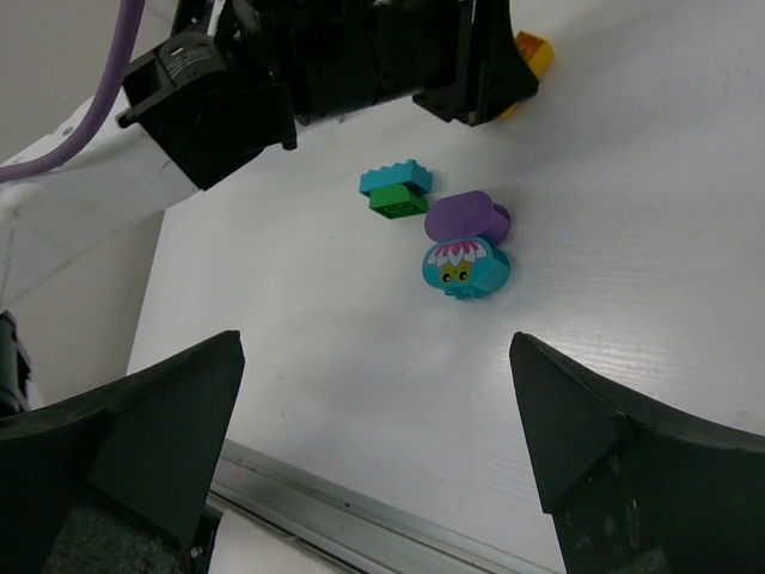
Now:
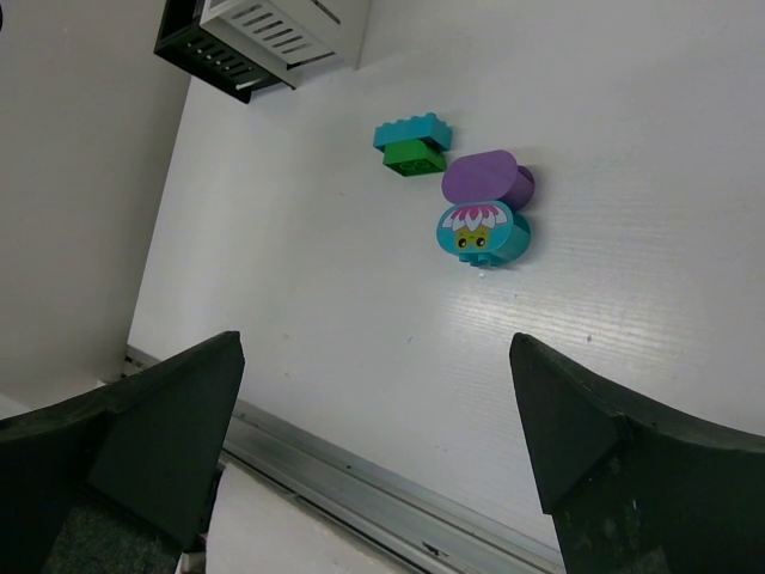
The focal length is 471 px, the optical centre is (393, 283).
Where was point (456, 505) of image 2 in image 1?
[454, 534]
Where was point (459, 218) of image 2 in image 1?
[442, 254]
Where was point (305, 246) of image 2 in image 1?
[297, 289]
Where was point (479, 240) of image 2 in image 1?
[462, 274]
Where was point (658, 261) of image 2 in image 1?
[627, 285]
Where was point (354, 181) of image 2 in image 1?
[342, 225]
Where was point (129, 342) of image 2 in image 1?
hidden
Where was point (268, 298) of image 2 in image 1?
[262, 341]
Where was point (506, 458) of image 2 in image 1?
[500, 483]
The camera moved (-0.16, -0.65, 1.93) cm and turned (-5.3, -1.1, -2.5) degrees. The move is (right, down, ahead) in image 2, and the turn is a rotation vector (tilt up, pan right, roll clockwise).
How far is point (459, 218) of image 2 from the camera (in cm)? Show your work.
Same point in image 1: (442, 254)
Lens distortion: small
With the camera's turn undone = (442, 254) rotated by (5.3, 1.1, 2.5) degrees = (454, 212)
Shift in y = 212 - 218 = -6 px, too small to triangulate
Depth by eye ≈ 35.0 cm
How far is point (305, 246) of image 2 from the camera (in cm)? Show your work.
Same point in image 1: (297, 289)
Lens distortion: small
With the camera's turn undone = (297, 289) rotated by (5.3, 1.1, 2.5) degrees = (307, 241)
Shift in y = 241 - 246 = -5 px, too small to triangulate
Depth by eye ≈ 50.6 cm
